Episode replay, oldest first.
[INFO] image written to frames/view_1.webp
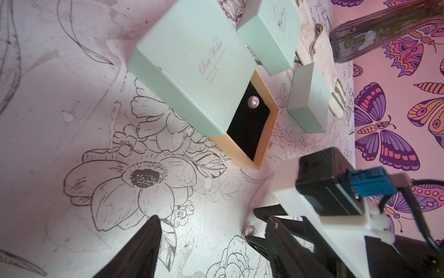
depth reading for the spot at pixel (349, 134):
56.3cm
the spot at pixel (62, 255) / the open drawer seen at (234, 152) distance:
14.9cm
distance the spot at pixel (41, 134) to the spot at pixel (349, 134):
75.9cm
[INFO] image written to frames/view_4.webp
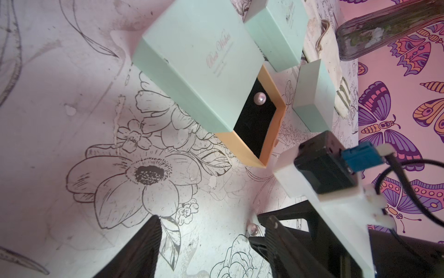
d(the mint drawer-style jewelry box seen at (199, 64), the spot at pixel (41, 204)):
13.1cm
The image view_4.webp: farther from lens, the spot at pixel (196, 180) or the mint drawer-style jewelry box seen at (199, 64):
The spot at pixel (196, 180)
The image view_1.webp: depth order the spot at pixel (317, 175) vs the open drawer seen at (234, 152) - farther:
The open drawer seen at (234, 152)
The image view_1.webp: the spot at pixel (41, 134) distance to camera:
9.7cm
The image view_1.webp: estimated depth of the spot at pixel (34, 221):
9.4cm
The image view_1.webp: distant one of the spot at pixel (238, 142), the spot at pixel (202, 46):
The spot at pixel (238, 142)
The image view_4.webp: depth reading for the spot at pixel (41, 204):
9.2cm
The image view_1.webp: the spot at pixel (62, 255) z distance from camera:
10.1cm
